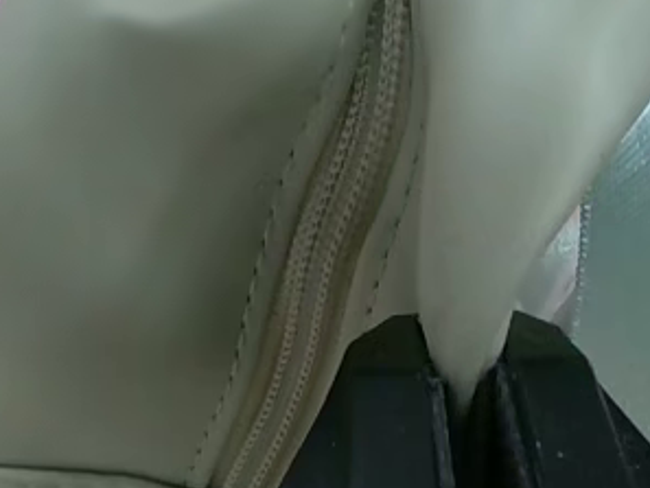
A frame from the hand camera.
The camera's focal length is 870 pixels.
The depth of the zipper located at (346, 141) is 10.2cm.
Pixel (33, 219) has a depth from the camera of 10.7cm.
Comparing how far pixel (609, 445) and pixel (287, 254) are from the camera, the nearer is pixel (609, 445).
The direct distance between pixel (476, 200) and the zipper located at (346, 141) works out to 2.3cm.
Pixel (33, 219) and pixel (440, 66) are 5.2cm apart.
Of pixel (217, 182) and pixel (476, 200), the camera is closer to pixel (476, 200).
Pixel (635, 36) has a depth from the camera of 9.3cm.
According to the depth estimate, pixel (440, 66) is 9.2cm from the camera.
